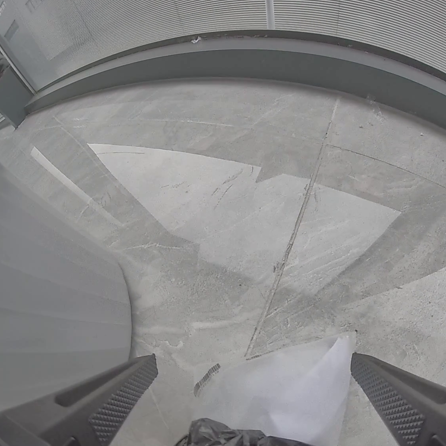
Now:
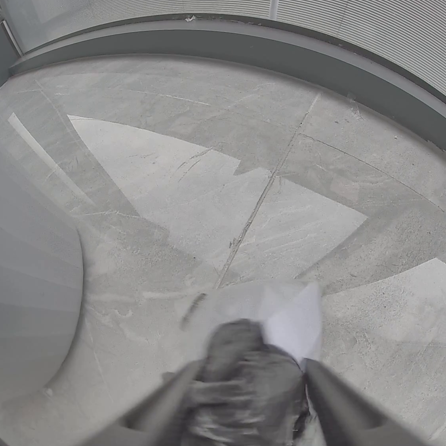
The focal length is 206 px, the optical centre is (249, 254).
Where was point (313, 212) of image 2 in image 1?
[352, 226]
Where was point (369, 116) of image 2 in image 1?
[392, 116]
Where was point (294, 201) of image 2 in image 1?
[332, 217]
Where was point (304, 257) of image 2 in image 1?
[348, 274]
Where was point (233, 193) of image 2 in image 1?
[270, 215]
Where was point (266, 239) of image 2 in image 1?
[309, 259]
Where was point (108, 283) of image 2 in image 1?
[156, 315]
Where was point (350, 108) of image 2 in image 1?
[372, 110]
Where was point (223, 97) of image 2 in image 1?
[244, 116]
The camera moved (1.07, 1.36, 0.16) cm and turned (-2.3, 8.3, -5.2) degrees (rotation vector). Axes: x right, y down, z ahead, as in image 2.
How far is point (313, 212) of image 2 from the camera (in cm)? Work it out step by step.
Same point in image 1: (352, 226)
Lens distortion: too large to triangulate
Depth ≈ 18.2 cm
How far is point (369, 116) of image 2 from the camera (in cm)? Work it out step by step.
Same point in image 1: (392, 116)
Lens distortion: too large to triangulate
Depth ≈ 23.9 cm
